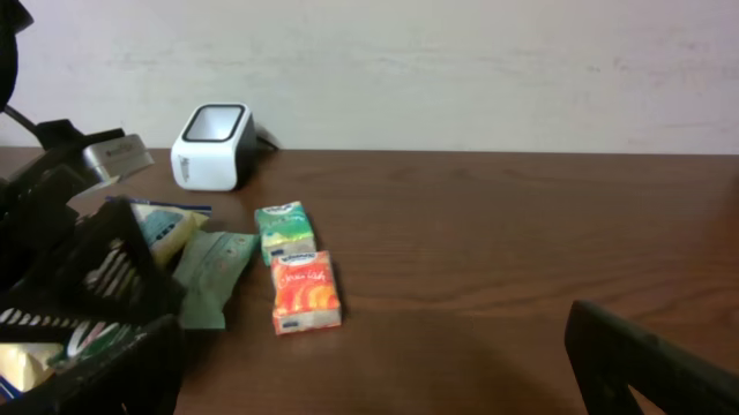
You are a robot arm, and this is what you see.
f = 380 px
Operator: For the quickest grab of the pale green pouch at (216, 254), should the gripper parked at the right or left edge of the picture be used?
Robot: Left
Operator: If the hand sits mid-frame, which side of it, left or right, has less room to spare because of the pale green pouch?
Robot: Left
